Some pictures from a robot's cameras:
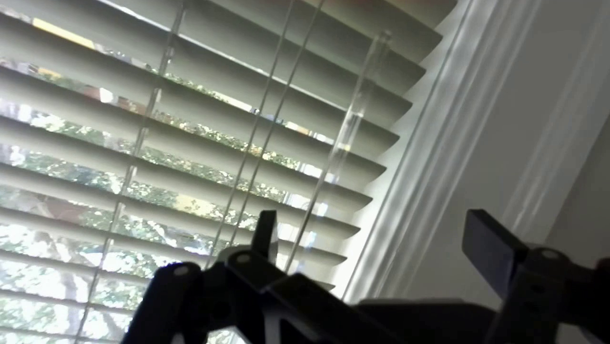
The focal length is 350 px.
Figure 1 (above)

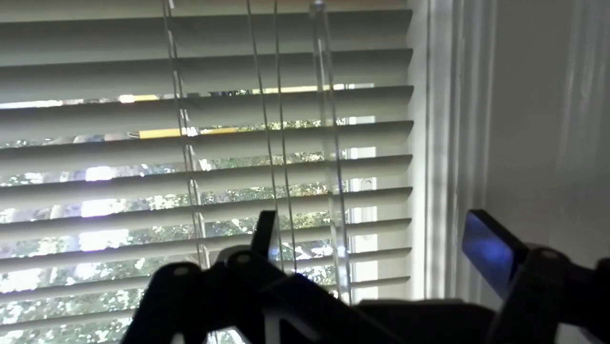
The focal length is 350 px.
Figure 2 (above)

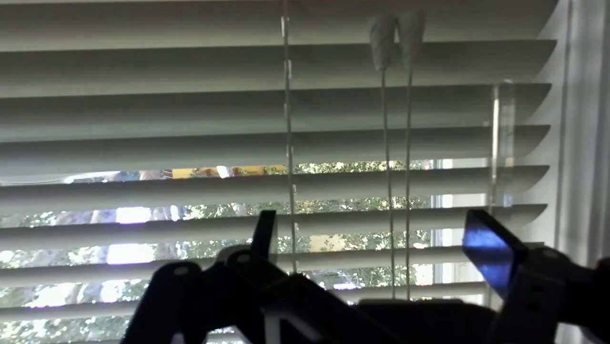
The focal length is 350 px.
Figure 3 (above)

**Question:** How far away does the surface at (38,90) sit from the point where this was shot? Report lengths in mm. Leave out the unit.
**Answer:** 161

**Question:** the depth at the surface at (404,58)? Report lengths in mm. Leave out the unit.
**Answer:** 163

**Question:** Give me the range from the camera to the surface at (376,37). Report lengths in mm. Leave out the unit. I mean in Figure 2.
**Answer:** 194

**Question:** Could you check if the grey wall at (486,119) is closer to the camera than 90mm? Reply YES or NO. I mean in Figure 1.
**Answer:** NO.

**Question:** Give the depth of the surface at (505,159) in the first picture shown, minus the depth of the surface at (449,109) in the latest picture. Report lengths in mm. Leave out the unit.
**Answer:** 33

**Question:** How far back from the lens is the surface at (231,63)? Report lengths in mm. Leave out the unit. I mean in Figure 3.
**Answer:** 160

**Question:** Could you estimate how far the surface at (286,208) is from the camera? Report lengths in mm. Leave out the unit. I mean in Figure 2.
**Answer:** 213

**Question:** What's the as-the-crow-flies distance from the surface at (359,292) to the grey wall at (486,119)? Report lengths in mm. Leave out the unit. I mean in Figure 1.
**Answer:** 127

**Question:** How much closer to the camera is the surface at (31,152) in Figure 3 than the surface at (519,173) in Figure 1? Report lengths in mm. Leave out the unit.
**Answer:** 42

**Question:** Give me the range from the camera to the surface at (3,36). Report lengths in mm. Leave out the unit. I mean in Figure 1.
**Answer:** 146

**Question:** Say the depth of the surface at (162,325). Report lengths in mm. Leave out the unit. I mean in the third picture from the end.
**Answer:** 85

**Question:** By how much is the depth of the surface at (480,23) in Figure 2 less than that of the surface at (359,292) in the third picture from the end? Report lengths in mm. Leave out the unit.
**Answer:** 38

